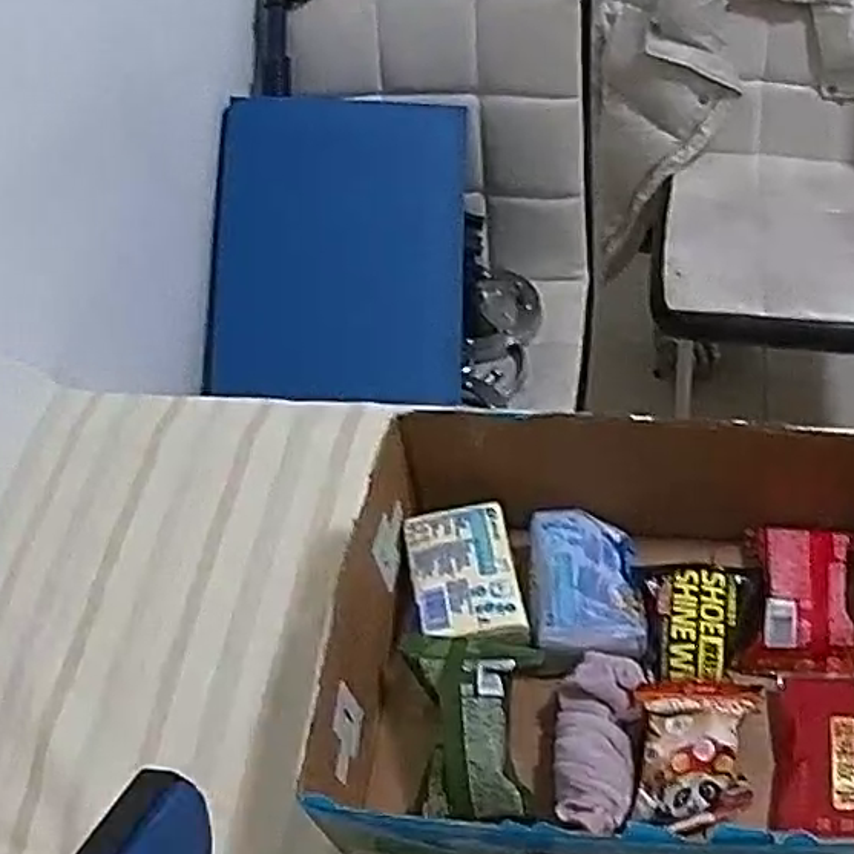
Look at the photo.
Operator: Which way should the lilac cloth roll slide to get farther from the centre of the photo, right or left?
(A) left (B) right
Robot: (B)
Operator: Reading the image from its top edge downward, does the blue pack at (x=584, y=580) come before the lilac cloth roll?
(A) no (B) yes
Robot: (B)
